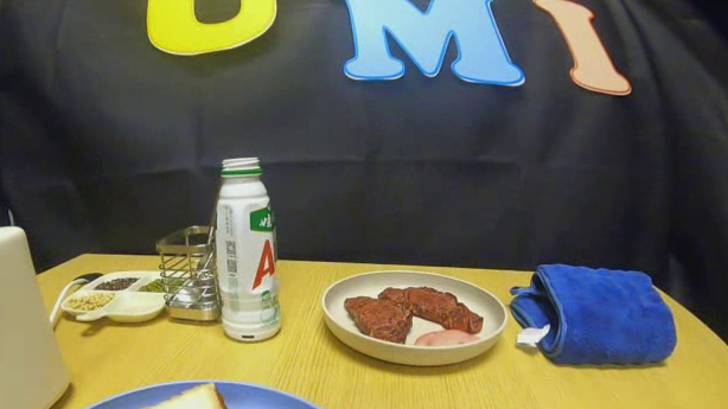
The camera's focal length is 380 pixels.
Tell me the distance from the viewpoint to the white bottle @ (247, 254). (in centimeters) Approx. 35.3 cm
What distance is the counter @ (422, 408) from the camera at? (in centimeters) Approx. 27.3 cm
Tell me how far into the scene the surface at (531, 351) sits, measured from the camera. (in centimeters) Approx. 37.6 cm
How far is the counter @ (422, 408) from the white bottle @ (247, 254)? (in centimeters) Approx. 23.1 cm
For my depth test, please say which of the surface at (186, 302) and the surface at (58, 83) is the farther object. The surface at (58, 83)
